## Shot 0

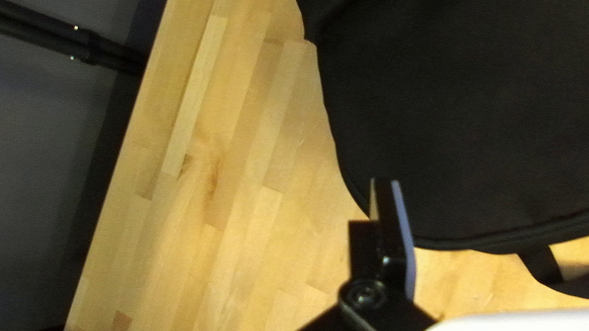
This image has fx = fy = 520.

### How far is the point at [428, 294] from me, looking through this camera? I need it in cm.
Approximately 46.3cm.

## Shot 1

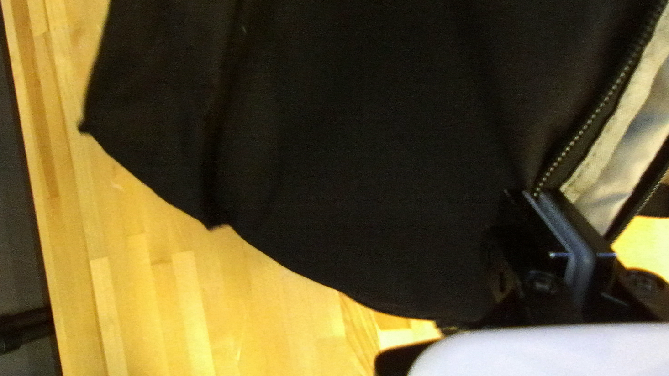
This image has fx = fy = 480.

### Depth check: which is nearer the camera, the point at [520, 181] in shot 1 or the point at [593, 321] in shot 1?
The point at [593, 321] in shot 1.

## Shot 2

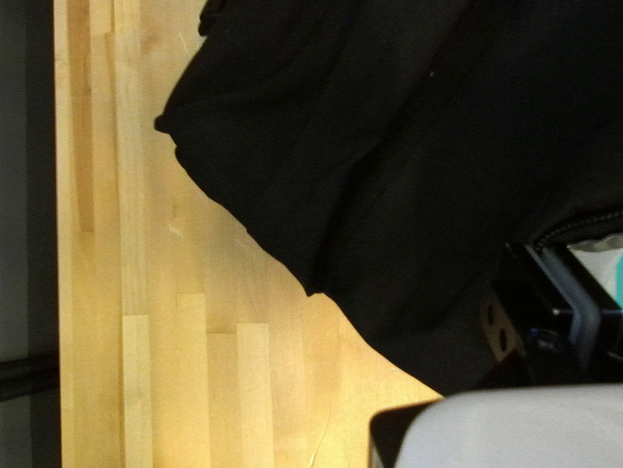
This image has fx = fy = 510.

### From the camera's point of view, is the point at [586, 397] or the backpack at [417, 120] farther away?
The backpack at [417, 120].

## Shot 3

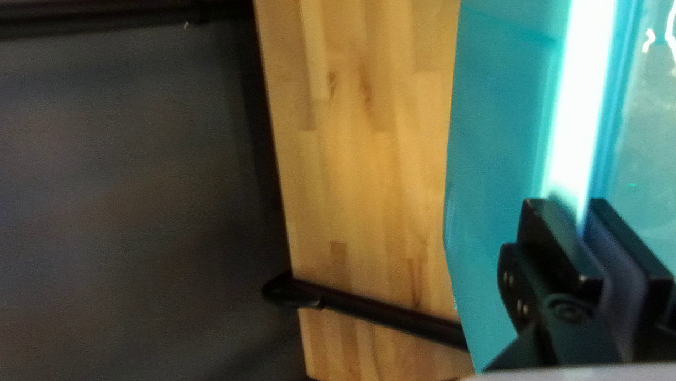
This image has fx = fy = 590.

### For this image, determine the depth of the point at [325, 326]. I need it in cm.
Approximately 77.5cm.

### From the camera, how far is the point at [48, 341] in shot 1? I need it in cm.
Approximately 68.5cm.

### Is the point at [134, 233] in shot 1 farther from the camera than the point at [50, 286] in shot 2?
No.

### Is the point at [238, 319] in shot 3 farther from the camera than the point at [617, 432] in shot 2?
Yes.

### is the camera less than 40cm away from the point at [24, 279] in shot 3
No.

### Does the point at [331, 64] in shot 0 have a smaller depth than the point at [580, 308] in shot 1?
No.

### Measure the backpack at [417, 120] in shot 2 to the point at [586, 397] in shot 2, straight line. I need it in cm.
Approximately 17.5cm.

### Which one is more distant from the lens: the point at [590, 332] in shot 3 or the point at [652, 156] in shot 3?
The point at [652, 156] in shot 3.

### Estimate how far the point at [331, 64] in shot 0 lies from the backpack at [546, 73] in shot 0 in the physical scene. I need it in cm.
Approximately 16.2cm.

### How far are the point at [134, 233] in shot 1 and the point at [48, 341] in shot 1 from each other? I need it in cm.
Approximately 33.2cm.

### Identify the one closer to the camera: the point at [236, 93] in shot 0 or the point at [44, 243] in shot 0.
The point at [236, 93] in shot 0.

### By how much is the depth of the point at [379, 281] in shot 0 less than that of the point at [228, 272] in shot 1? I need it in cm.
32.9cm.

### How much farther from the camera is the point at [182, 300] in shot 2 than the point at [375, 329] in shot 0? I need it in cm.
32.1cm.

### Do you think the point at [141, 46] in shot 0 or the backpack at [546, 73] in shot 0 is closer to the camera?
The backpack at [546, 73] in shot 0.

